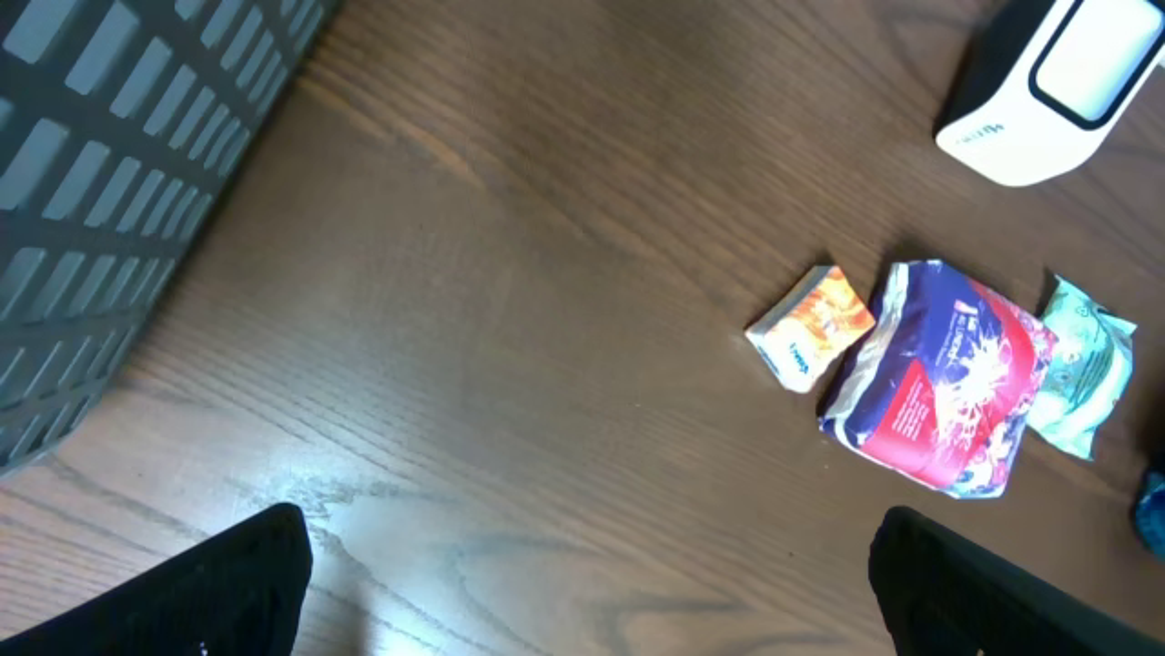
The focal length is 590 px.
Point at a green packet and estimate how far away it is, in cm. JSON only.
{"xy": [1089, 370], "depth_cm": 42.7}
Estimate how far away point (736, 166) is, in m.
0.403
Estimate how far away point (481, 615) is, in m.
0.373
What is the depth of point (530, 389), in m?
0.376
